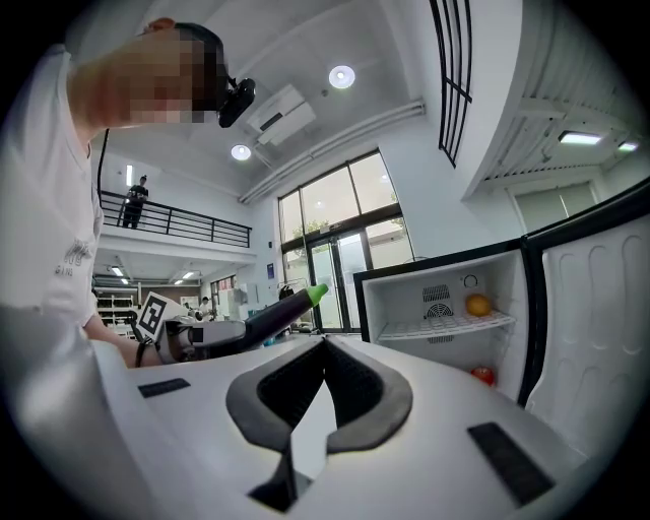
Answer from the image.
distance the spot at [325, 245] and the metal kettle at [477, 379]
Not in the image
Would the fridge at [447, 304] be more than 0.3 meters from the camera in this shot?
Yes
